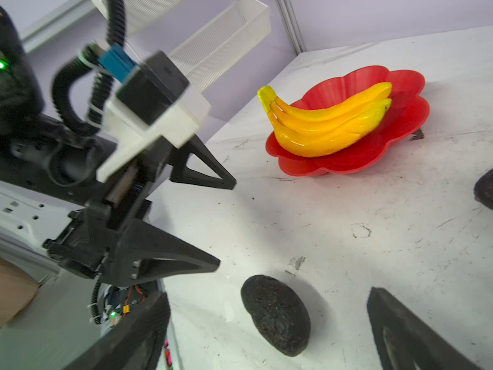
Q: To bring the red scalloped fruit bowl at (407, 114) to the middle of the view, should the viewport pan left or right?
A: Right.
Q: Would taping a card over the right half of the image leave the red scalloped fruit bowl at (407, 114) mostly uncovered?
A: No.
